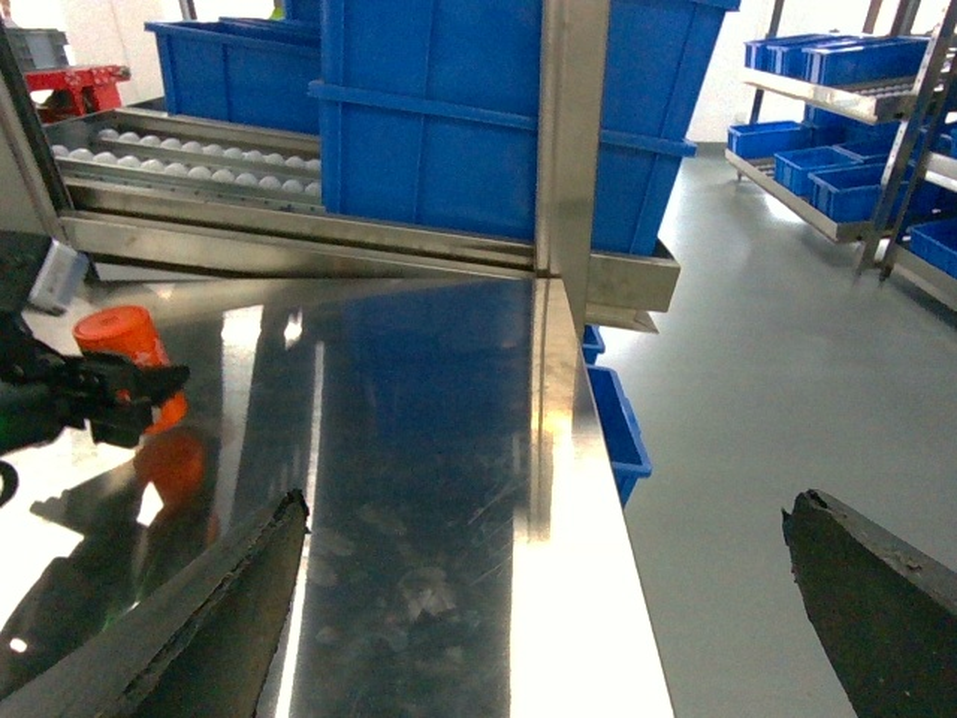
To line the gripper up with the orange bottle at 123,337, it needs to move 26.2 centimetres to the left.
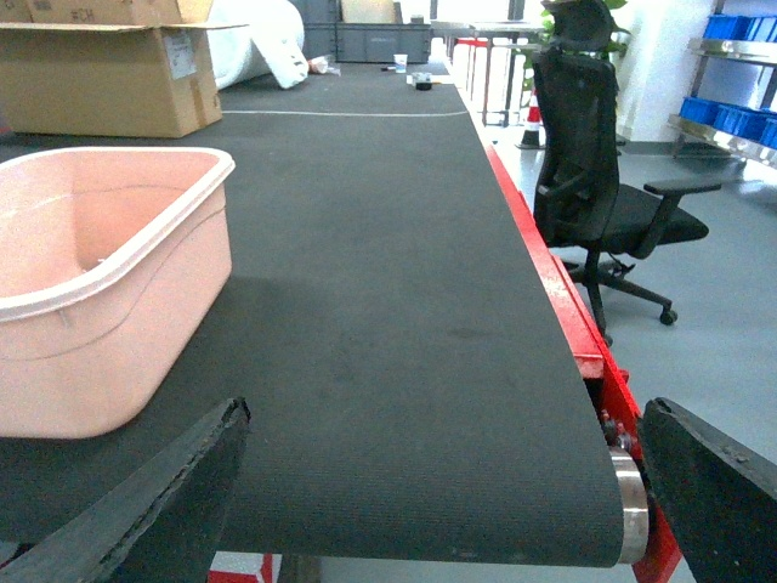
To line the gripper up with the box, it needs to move 20.8 centimetres to the left.
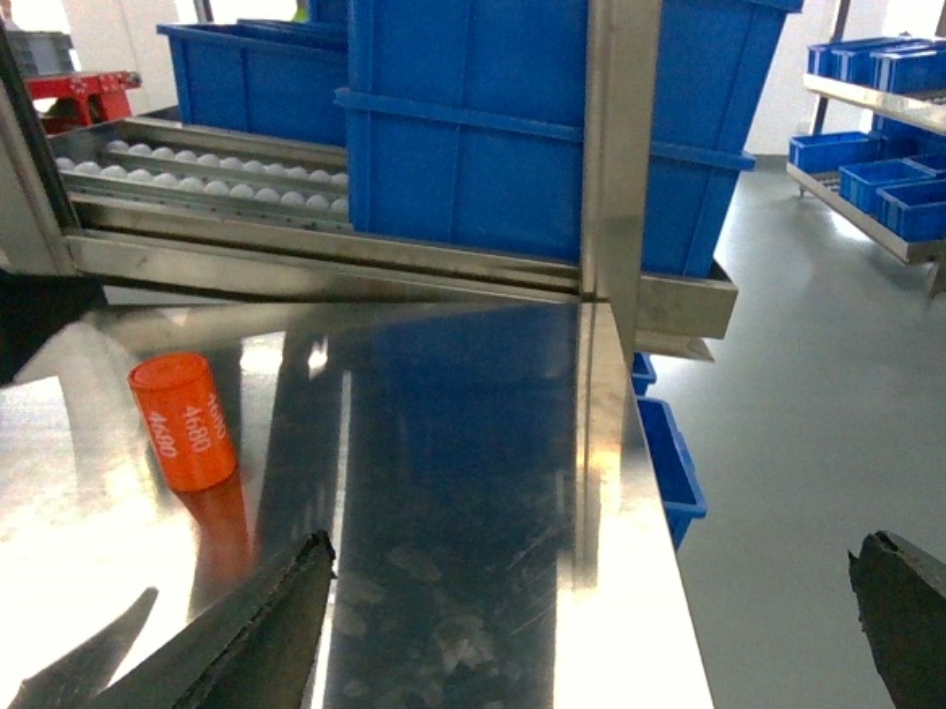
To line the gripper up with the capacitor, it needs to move 23.7 centimetres to the left.
